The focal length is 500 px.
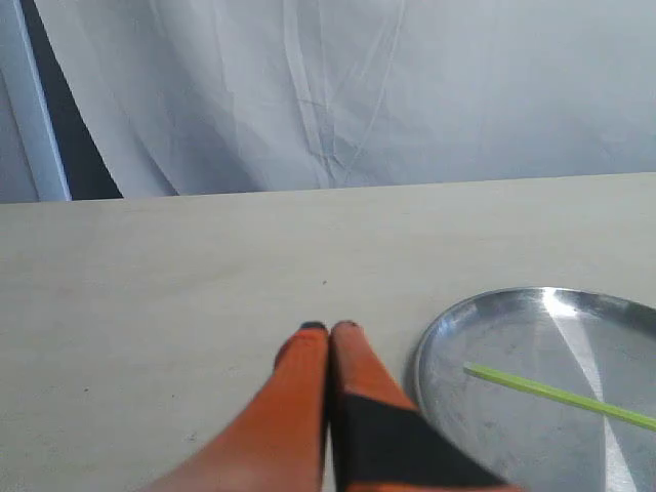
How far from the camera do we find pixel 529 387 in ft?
1.173

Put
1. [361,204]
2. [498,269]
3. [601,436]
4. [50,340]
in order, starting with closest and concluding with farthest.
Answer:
[601,436] → [50,340] → [498,269] → [361,204]

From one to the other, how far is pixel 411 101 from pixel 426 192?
0.538 feet

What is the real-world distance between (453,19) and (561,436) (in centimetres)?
56.1

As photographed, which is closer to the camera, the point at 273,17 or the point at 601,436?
the point at 601,436

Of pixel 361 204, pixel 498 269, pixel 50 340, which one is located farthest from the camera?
pixel 361 204

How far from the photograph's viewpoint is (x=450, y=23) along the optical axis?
2.303ft

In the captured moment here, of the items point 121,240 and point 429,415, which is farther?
point 121,240

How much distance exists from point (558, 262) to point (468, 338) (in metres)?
0.173

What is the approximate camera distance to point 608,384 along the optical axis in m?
0.362

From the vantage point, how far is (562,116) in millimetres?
779

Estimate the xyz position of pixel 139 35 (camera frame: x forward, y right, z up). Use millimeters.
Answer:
(680, -249, 251)

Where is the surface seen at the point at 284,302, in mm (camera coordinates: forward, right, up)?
(448, -37, -71)

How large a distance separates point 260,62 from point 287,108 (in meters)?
0.073

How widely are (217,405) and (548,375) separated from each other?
0.779 feet

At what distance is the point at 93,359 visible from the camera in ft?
1.279

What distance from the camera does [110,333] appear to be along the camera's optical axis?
1.362ft

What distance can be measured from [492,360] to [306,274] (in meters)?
0.187

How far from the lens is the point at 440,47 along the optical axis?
2.350ft

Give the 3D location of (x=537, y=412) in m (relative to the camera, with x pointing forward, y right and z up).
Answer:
(0.340, 0.141, -0.126)

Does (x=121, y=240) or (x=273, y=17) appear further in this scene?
(x=273, y=17)

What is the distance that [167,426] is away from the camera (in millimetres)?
332

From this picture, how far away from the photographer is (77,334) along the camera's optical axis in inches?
16.31
